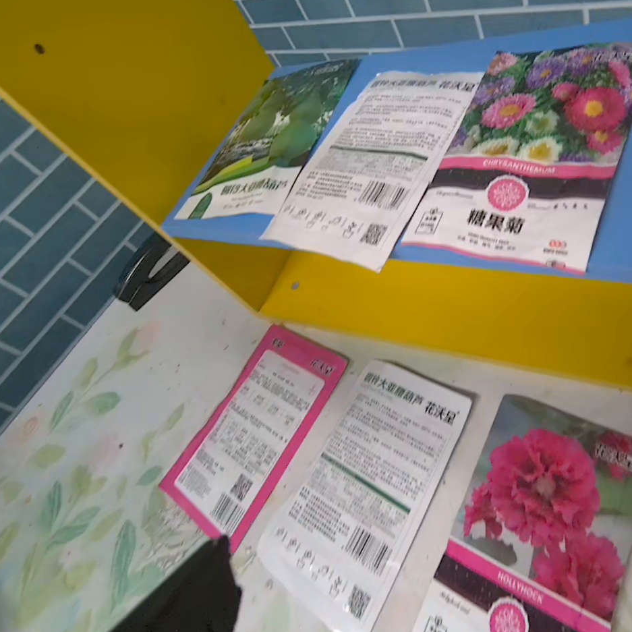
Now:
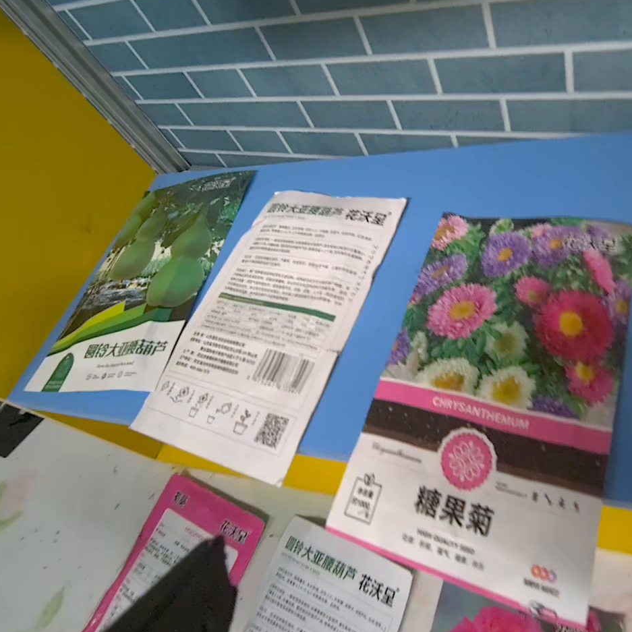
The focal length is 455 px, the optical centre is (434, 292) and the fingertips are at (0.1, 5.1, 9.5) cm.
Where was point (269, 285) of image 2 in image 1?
[372, 138]
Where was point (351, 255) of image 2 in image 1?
[443, 114]
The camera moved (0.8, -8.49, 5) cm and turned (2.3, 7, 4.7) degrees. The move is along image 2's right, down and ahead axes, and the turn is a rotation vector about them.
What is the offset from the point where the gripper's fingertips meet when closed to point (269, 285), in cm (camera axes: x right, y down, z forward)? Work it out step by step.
In image 1: (372, 138)
Lens distortion: small, but non-square pixels can throw off triangulation
Depth ≈ 29.1 cm
Right of the camera = (x - centre x) × depth / focal length = (269 - 434) × 29.1 / 455 = -10.6 cm
Down from the camera = (y - centre y) × depth / focal length = (285 - 292) × 29.1 / 455 = -0.4 cm
Offset = (right, down, depth) - fingertips = (-10.6, -0.4, 29.1) - (0.1, 5.1, 9.5) = (-10.7, -5.5, 19.6) cm
Would closing now pinch that exact spot? no
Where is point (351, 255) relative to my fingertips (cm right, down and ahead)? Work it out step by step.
In image 1: (443, 114)
Lens distortion: small, but non-square pixels can throw off triangulation
Depth ≈ 28.3 cm
Right of the camera ≈ -5.1 cm
Down from the camera ≈ -2.1 cm
Offset = (right, down, depth) - fingertips = (-5.1, -2.1, 28.3) - (0.1, 5.1, 9.5) = (-5.2, -7.2, 18.8) cm
Would closing now pinch that exact spot? no
